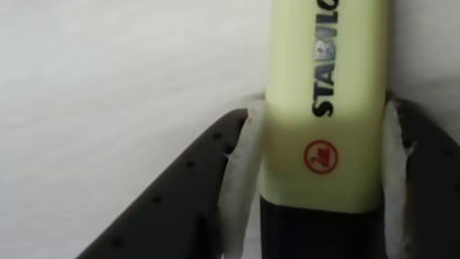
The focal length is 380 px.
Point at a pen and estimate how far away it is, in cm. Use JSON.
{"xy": [328, 82], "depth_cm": 10.9}
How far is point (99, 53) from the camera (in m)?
0.131
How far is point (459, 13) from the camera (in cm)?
11.3
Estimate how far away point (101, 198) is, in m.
0.141
